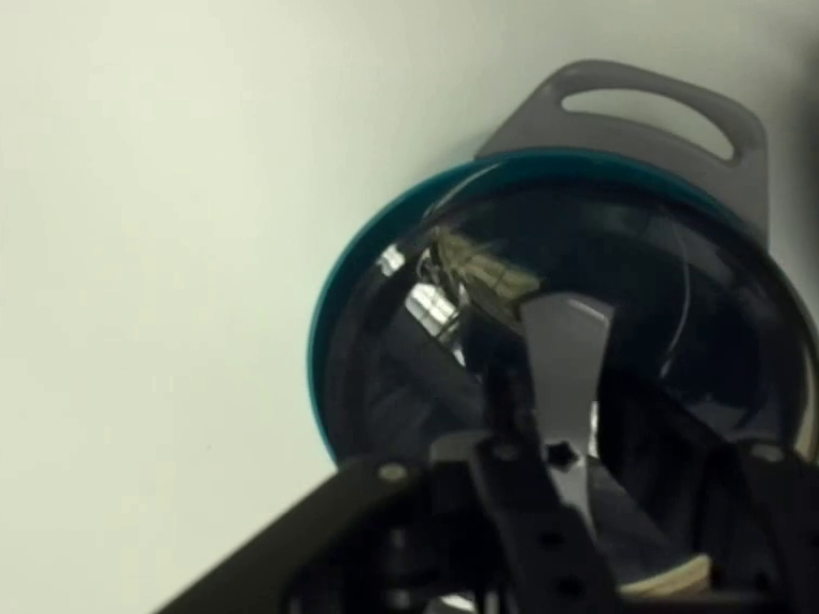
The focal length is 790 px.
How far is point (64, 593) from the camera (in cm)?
34.8
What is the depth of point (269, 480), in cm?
30.8
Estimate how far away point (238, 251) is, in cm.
27.6
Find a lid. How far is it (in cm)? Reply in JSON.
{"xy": [603, 241], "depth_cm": 16.6}
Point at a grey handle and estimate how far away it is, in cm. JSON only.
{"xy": [540, 125], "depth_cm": 16.2}
